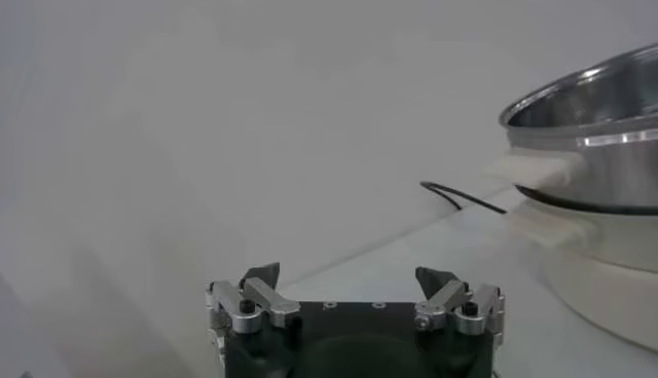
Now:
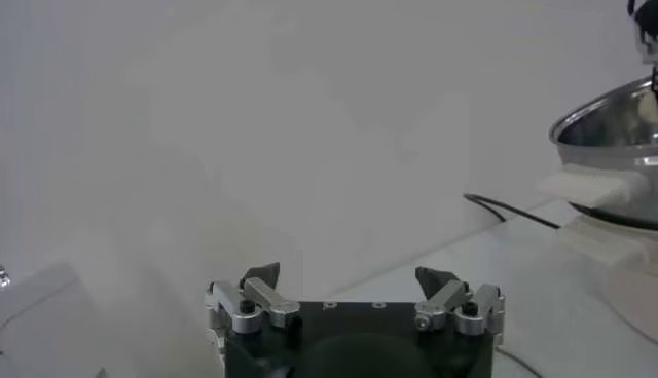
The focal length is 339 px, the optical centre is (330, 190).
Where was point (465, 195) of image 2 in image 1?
[421, 183]
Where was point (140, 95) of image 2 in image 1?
[74, 68]
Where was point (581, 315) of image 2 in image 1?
[526, 300]
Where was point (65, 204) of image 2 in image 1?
out of view
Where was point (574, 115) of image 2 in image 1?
[524, 101]
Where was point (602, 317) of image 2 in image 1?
[546, 301]
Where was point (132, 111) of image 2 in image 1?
[65, 86]
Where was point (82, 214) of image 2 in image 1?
[7, 199]
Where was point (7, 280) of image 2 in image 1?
out of view
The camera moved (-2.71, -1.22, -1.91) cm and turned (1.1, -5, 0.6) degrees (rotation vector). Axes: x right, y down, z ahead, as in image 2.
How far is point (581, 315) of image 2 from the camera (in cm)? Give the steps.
Same point in image 1: (526, 300)
Lens distortion: small
Without the rotation = (526, 300) rotated by (-1.1, 5, -0.6) degrees = (570, 311)
Shift in x = 570 − 581 = -11 px
Pixels from centre = 570 − 330 = 240 px
Depth = (focal length × move right − pixels from centre × move ahead) / shift = (339 × (-2.71) − 240 × (-1.91)) / (-11) = (-918.69 − (-458.4)) / (-11) = -460.29 / (-11) = 41.8 cm
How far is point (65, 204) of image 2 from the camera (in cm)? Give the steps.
Same point in image 1: out of view, so can't triangulate
Estimated depth ≈ 60.7 cm
